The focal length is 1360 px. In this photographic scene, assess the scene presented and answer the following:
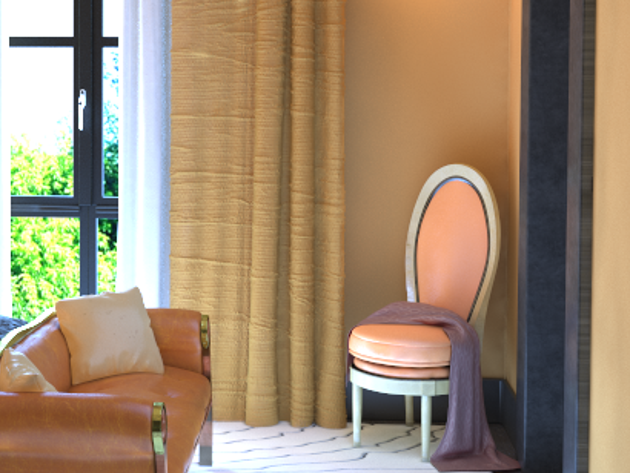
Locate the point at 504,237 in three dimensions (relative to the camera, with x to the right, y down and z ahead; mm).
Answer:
(822, -1, 6066)

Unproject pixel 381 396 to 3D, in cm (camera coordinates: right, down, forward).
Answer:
(29, 70, 613)

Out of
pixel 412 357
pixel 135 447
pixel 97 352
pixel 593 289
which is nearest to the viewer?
pixel 135 447

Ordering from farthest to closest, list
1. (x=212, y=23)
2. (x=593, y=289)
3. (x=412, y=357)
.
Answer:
(x=212, y=23) > (x=412, y=357) > (x=593, y=289)

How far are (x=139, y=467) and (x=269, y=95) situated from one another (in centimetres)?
233

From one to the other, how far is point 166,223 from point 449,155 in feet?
4.19

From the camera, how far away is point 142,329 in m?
5.08

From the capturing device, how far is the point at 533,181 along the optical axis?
5229mm

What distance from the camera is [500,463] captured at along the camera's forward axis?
17.8ft

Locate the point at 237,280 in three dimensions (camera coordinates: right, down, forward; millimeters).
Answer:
(-340, 189, 5956)

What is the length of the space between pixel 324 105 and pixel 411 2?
1.98 ft

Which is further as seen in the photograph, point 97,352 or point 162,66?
point 162,66

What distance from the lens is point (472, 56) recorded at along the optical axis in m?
5.98

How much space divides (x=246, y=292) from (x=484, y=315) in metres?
1.02

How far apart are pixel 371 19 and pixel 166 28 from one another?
90 centimetres

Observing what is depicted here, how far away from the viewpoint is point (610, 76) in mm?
3895

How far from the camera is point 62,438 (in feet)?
12.4

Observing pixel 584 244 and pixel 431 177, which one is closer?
pixel 584 244

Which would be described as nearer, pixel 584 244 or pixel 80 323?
pixel 584 244

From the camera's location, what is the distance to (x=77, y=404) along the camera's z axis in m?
3.78

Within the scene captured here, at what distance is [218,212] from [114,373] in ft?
3.78

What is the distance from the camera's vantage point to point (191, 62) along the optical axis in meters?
5.84

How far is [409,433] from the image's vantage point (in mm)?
5898
